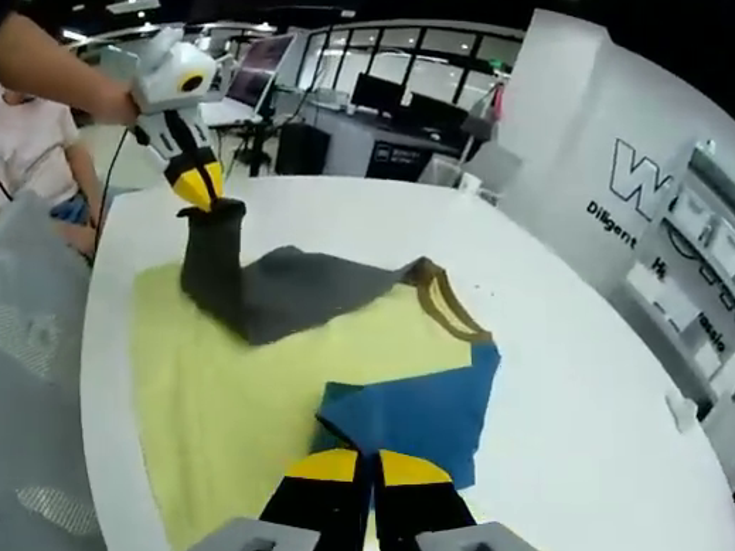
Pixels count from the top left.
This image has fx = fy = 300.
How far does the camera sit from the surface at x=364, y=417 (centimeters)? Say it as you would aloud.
Twelve centimetres
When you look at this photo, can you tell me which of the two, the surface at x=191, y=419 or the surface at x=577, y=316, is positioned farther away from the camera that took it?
The surface at x=577, y=316
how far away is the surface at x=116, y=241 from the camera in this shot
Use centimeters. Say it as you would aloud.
Thirty-four centimetres
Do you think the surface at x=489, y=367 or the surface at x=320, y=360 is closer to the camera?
The surface at x=320, y=360
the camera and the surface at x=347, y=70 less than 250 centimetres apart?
No
